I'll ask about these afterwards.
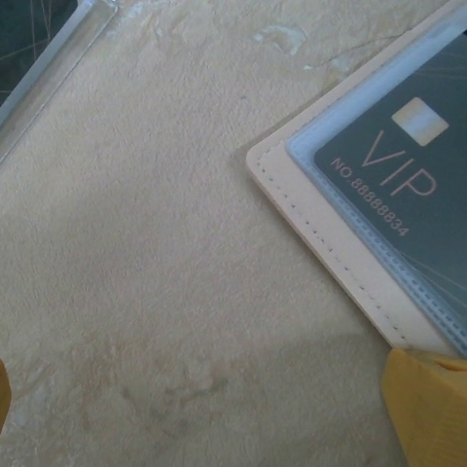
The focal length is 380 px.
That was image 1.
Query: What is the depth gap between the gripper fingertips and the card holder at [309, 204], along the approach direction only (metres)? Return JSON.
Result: {"answer_m": 0.028}
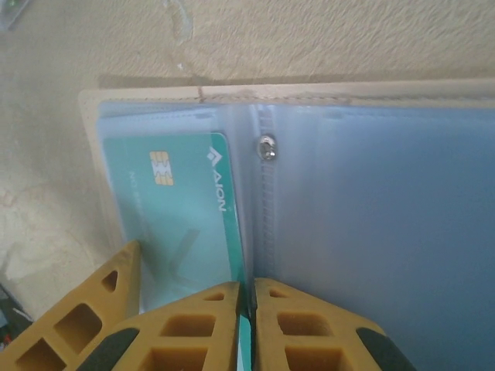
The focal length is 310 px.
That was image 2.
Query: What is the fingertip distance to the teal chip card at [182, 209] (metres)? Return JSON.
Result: {"answer_m": 0.034}
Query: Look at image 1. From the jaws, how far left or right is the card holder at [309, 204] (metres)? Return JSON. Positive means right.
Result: {"right_m": 0.032}
